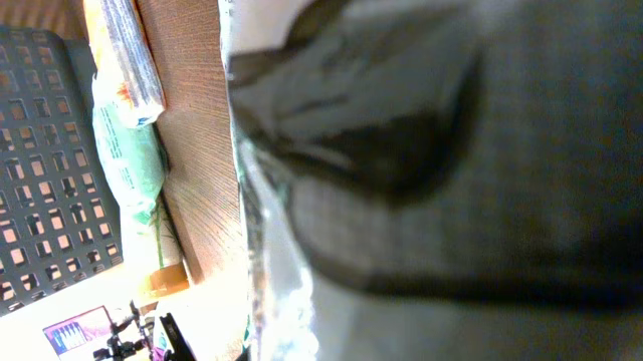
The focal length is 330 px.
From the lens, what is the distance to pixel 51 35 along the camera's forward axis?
42.0 centimetres

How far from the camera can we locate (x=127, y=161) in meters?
0.231

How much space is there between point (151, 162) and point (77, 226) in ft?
0.983

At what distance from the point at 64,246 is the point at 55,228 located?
0.027m

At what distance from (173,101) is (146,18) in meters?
0.053

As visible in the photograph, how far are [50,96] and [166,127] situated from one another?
319mm

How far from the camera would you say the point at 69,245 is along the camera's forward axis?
0.437m

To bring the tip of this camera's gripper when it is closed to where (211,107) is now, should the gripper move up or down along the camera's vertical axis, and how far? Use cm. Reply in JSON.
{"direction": "up", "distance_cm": 6.8}

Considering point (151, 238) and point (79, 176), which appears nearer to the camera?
point (151, 238)

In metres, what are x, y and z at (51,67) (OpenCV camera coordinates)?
(-0.349, -0.146, 0.422)

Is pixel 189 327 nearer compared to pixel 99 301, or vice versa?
pixel 189 327

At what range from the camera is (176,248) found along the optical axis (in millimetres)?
302

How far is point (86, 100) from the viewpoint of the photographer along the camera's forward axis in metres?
0.448

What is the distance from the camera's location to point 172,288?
0.288 meters

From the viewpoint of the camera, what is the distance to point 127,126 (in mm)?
231

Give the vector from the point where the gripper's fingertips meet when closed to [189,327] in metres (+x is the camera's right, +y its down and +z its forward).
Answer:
(-0.169, 0.160, 0.331)

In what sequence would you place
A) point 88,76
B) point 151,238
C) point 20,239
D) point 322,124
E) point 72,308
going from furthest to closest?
1. point 72,308
2. point 88,76
3. point 20,239
4. point 151,238
5. point 322,124

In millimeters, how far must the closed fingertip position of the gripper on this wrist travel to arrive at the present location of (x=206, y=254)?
163

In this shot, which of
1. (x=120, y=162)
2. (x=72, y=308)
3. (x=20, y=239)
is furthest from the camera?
(x=72, y=308)

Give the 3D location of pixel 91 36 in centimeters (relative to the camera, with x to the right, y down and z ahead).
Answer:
(-14.0, -8.8, 19.9)

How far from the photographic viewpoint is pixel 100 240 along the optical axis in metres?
0.455

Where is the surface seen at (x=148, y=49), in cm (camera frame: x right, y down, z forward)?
(-10.8, -8.2, 20.4)

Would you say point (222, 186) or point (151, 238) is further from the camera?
point (151, 238)

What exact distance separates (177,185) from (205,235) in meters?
0.053

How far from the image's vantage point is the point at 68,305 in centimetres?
222.3

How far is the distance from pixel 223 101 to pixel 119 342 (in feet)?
8.141
